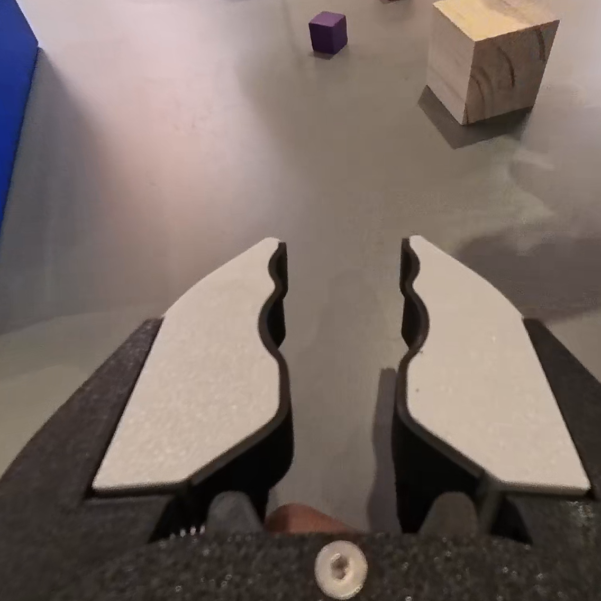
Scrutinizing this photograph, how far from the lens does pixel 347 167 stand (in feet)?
0.780

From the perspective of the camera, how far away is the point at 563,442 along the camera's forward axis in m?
0.065

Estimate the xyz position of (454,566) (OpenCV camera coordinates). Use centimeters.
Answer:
(1.8, 3.1, 5.0)

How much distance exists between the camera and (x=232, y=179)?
0.814ft

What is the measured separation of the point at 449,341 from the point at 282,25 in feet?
1.164

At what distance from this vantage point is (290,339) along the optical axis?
0.607ft

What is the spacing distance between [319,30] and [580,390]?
1.027 ft

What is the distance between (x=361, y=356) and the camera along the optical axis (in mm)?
175

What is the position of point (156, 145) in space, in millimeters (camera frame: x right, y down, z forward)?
(-88, -100, 277)

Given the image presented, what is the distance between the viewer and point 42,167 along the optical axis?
0.282m

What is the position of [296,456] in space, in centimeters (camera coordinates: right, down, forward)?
(0.0, 5.5, 15.9)

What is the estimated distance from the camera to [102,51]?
14.20 inches

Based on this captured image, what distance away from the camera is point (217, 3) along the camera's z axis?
384 millimetres

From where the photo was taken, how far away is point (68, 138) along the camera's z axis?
0.296m
